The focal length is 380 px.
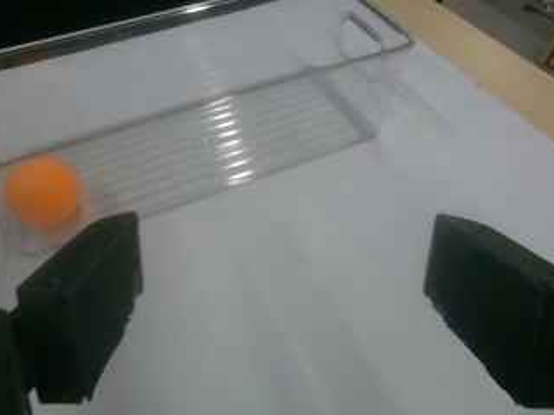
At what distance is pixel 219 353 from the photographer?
188mm

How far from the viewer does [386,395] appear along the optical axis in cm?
18.2

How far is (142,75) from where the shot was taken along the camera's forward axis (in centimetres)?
26.1

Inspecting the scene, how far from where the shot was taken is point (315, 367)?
18.7cm

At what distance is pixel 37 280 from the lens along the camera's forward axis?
6.1cm

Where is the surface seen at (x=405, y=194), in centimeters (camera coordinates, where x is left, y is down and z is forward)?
(-8.3, -0.8, 25.2)

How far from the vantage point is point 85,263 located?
6.8 cm

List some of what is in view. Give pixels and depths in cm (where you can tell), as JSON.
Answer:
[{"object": "clear plastic bin", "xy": [168, 130]}, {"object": "small orange ball", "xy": [42, 191], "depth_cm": 18.4}]

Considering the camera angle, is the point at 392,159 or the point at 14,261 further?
the point at 392,159

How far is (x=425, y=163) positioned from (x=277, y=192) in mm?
106

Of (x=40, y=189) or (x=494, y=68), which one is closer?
(x=40, y=189)

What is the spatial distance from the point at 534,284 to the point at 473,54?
0.382m

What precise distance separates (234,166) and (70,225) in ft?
0.350

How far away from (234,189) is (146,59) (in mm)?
110

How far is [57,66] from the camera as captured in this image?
227 millimetres

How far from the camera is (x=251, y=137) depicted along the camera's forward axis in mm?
225

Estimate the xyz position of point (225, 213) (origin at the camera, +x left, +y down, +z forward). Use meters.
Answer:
(0.033, 0.004, 0.237)

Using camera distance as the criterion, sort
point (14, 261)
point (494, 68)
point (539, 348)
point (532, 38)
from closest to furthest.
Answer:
point (539, 348)
point (14, 261)
point (494, 68)
point (532, 38)
